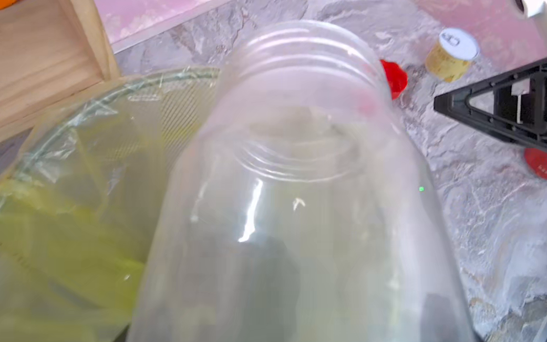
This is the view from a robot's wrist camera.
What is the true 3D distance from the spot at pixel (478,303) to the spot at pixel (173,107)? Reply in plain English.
Straight line: 45.3 centimeters.

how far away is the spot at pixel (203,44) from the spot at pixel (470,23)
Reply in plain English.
57.2 centimeters

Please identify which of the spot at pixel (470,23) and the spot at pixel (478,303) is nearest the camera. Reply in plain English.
The nearer one is the spot at pixel (478,303).

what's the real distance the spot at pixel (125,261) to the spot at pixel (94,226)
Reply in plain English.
Around 6.9 centimeters, point to point.

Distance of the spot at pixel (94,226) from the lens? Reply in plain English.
The depth is 28.4 centimeters.

